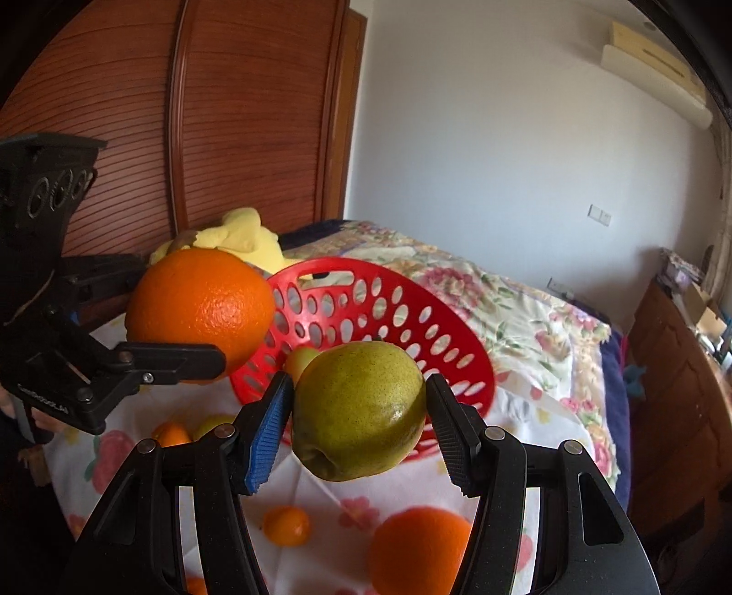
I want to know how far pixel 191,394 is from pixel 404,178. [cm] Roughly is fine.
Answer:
Approximately 207 centimeters
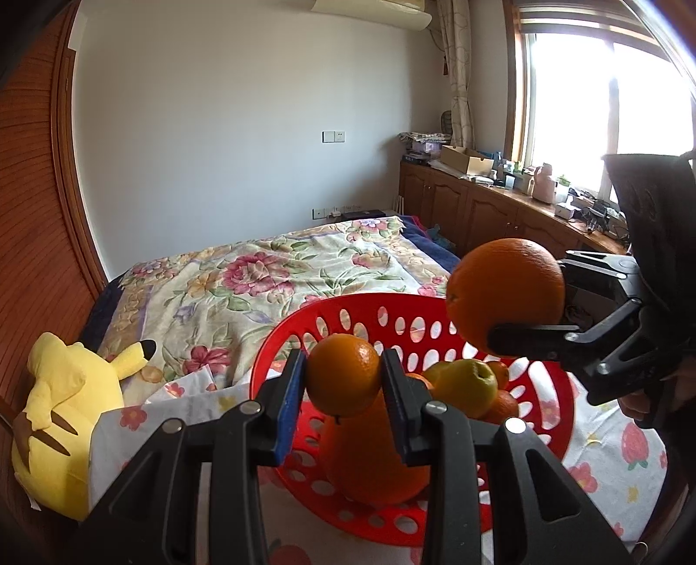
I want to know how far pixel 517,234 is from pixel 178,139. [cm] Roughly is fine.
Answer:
Approximately 213 centimeters
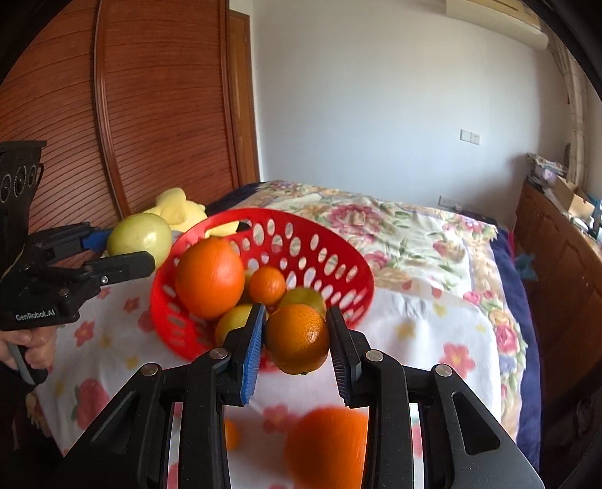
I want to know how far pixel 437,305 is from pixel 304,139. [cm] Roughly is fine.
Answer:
Approximately 200 centimeters
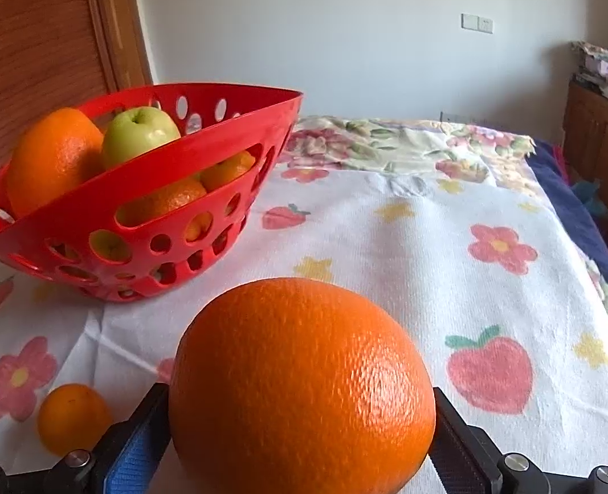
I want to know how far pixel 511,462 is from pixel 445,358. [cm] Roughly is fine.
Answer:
Approximately 9 centimeters
